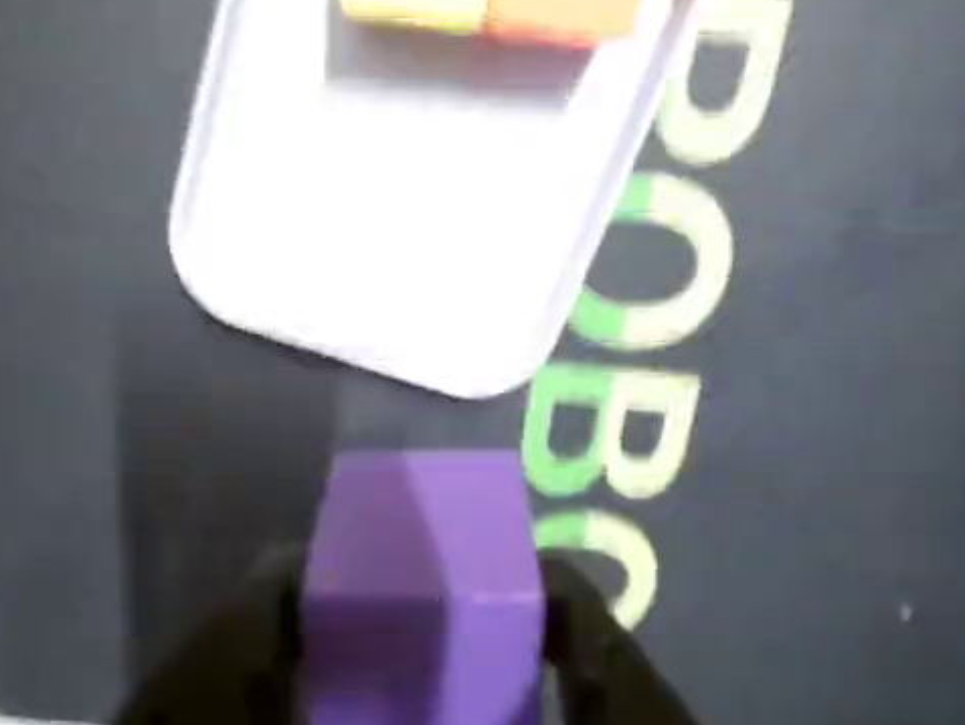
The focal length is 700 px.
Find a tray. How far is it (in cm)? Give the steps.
Position in the image: (395, 197)
Opposite edges: (216, 13), (645, 132)
Size in pixels = sqrt((645 - 216)^2 + (132 - 13)^2) = 445 px
Actual size ≈ 8.8 cm
Depth = focal length * actual size / size in pixels = 700 * 8.8 / 445 = 13.8 cm
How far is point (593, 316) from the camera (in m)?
0.158
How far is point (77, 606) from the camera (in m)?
0.179
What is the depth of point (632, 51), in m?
0.142
